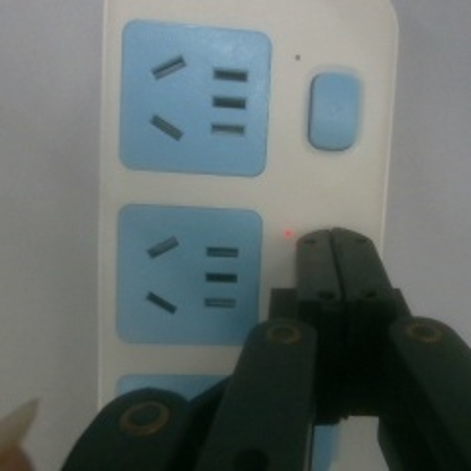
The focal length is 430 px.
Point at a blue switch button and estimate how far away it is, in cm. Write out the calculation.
Pixel: (334, 108)
Opposite edges: (334, 71), (334, 150)
Span in pixels = 150 - 71 = 79 px
Actual span ≈ 1.8 cm
Distance = focal length · actual span / span in pixels = 430 · 1.8 / 79 = 9.8 cm
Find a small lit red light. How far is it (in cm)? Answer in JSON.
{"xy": [287, 234], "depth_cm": 10.5}
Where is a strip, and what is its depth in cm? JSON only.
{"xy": [201, 197], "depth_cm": 10.2}
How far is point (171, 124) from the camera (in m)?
0.100
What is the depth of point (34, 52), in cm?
12.2
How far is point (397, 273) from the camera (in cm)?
14.1
